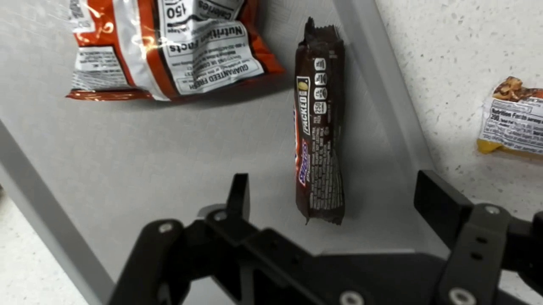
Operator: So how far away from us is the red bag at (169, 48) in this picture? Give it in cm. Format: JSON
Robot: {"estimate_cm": 16.2}
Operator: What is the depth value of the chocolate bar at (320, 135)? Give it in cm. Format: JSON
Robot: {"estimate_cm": 19.2}
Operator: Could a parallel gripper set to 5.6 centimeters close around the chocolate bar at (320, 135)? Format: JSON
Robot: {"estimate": true}
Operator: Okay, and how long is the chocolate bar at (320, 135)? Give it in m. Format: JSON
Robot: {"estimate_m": 0.128}
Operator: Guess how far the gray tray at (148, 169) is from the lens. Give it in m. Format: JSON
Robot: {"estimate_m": 0.245}
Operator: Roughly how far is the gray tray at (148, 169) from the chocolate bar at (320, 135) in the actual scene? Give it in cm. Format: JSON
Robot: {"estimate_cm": 14.1}
